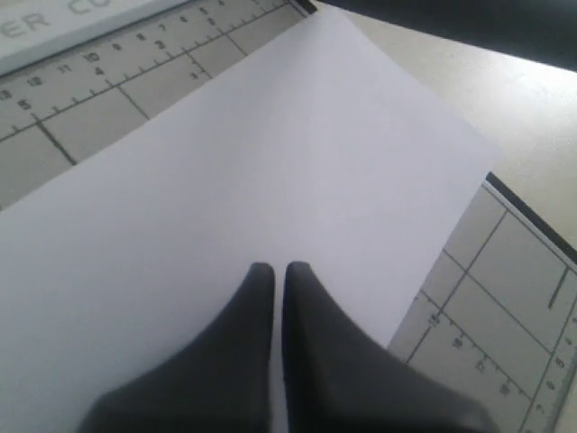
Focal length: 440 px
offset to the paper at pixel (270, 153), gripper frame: left 0.8 centimetres, then up 2.9 centimetres, then forward 5.8 centimetres
